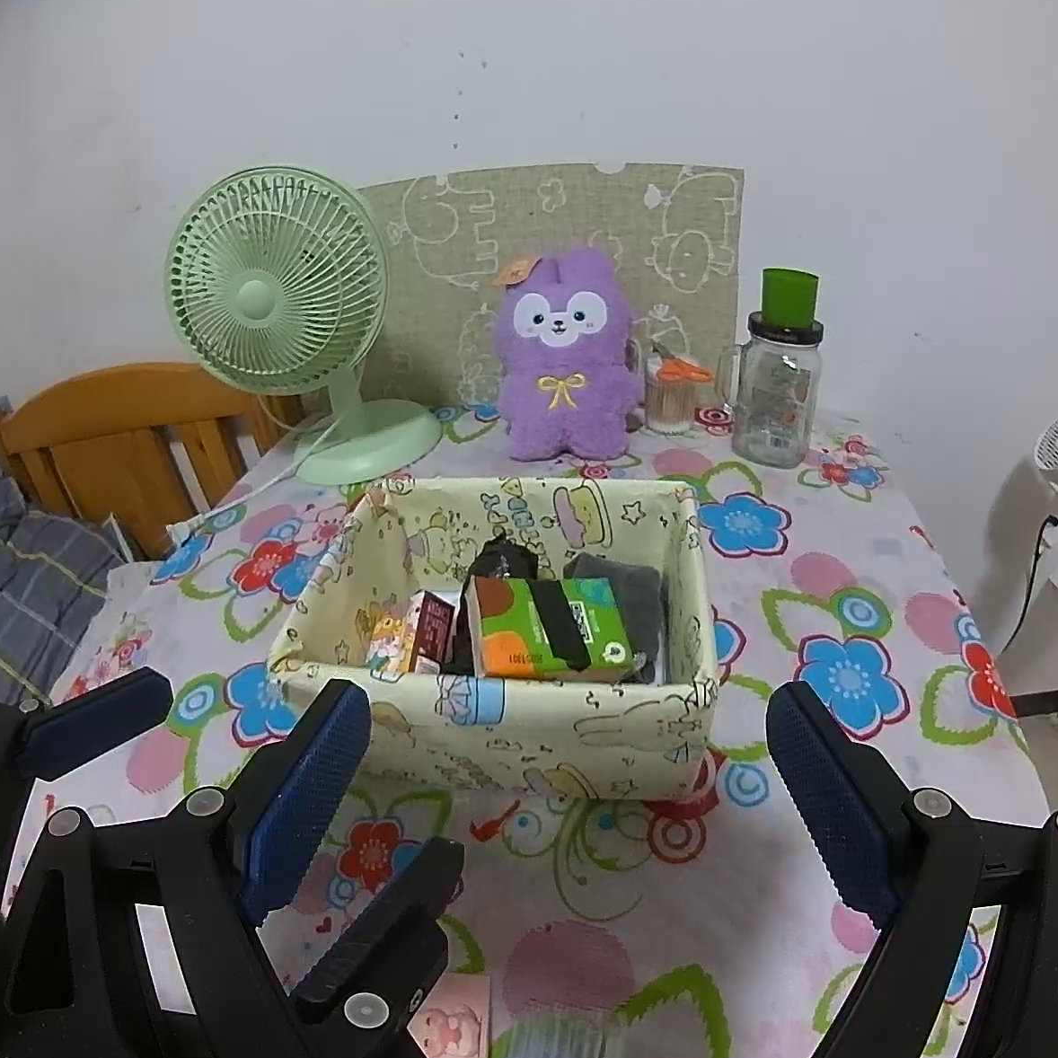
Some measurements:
Which of these is closer to the viewer: the green fan or the table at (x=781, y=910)?
The table.
Depth check: which is nearer the camera, the purple plush or the box?
The box.
In three-dimensional space, how far apart are the printed board at (x=572, y=226) and the purple plush at (x=568, y=352)?
16.1 cm.
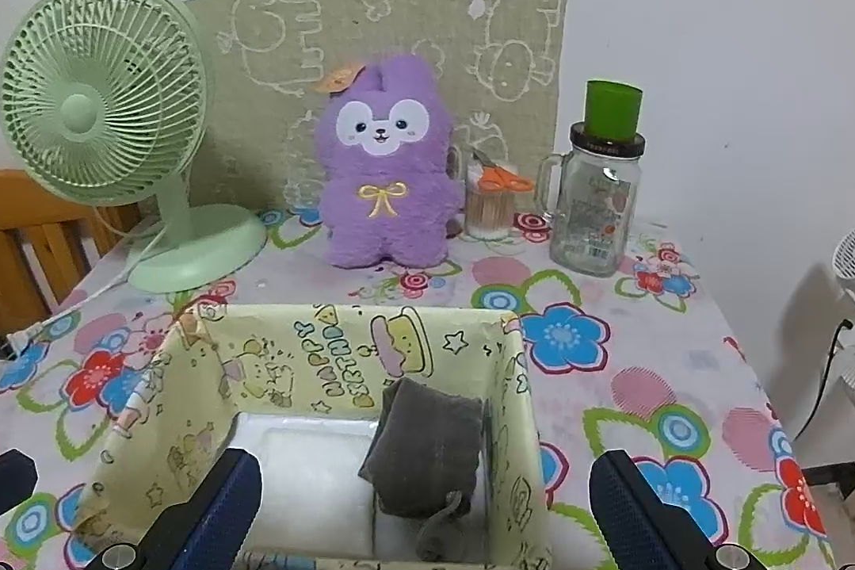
Which of these is closer to the viewer: the green lid or the purple plush?
The green lid.
Depth check: which is nearer the camera, the green desk fan or the folded grey cloth?
The folded grey cloth.
In three-dimensional space, how far apart are the green lid at (x=613, y=111) and the green desk fan at (x=112, y=107)?
42.0 cm.
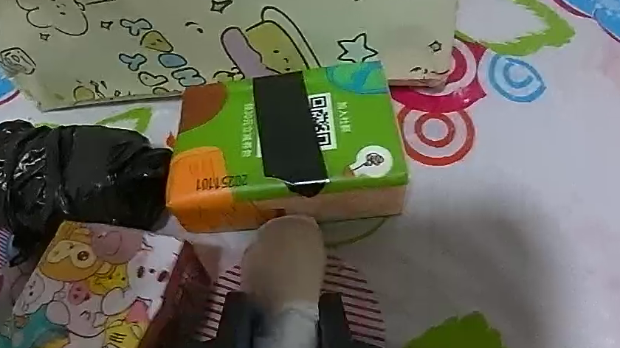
Which of these is closer to the viewer: the green-and-orange tissue pack or the rolled grey-and-beige sock?
The rolled grey-and-beige sock.
In three-dimensional space, how far apart are the worktop at (x=580, y=220) and the rolled grey-and-beige sock at (x=285, y=315)?
10.3 cm.
